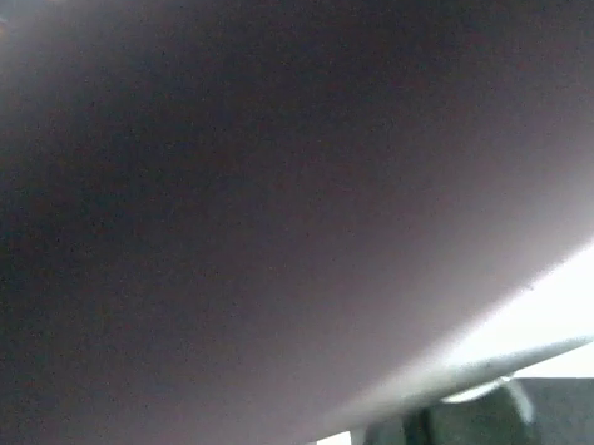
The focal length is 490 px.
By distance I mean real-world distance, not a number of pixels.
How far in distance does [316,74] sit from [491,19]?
17 millimetres

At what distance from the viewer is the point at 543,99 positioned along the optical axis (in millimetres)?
42

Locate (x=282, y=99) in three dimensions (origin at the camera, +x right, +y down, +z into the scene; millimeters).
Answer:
(-1, -11, 42)

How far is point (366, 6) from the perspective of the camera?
0.142 feet

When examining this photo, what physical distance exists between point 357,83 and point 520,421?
3.0 centimetres

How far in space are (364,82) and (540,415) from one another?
2.9 centimetres

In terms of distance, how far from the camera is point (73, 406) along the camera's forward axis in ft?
0.108

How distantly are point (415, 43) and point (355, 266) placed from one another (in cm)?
2.0

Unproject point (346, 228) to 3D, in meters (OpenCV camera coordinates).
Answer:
(0.004, 0.001, 0.042)

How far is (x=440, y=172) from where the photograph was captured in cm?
4.2

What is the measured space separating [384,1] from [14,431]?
4.4cm

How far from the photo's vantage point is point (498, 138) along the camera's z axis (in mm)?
42

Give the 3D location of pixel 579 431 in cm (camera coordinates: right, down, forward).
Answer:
(1.8, 1.4, 3.0)

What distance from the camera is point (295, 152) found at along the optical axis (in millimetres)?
42

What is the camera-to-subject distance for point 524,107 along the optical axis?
0.042 metres

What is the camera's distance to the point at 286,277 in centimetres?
4.2

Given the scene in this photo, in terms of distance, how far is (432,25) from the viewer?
43mm
